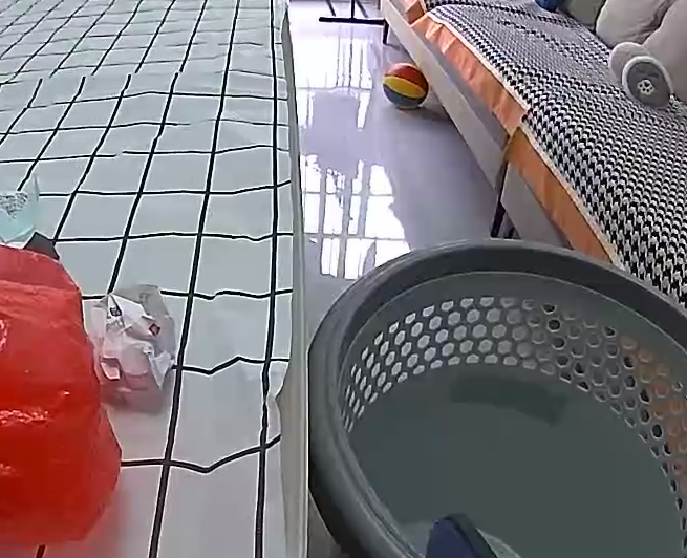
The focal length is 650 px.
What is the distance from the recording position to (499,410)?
1.477ft

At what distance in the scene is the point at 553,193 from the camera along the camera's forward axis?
1194 mm

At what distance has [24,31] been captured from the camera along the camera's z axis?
24.63 inches

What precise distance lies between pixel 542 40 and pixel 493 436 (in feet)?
5.349

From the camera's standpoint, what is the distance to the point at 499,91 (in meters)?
1.461

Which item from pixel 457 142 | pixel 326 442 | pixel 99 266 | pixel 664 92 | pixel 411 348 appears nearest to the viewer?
pixel 326 442

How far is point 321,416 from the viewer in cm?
26.9

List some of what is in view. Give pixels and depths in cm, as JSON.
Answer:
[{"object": "small crumpled white wrapper", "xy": [135, 335], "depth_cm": 22.7}, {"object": "grey perforated basket", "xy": [550, 434], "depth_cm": 44.5}]

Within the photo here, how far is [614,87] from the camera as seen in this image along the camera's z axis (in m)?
1.512

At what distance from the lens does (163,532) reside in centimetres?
19.0

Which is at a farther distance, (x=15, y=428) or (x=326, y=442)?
(x=326, y=442)

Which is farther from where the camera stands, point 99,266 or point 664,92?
point 664,92

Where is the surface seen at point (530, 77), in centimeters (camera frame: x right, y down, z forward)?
(45.7, -47.6, 143.6)

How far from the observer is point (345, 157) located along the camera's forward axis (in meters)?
2.025

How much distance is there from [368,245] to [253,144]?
1253mm

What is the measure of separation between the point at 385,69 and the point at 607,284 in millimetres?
2494

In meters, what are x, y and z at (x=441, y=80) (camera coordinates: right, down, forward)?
(0.334, -0.636, 2.005)

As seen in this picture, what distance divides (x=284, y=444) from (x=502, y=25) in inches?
74.47
